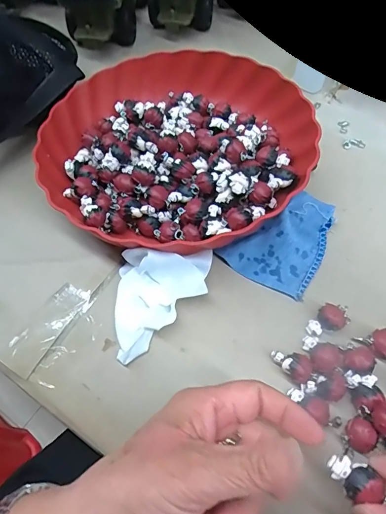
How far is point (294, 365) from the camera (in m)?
0.266
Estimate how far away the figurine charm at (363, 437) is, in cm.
25.0
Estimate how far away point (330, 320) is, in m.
0.283
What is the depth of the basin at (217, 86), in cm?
36.7
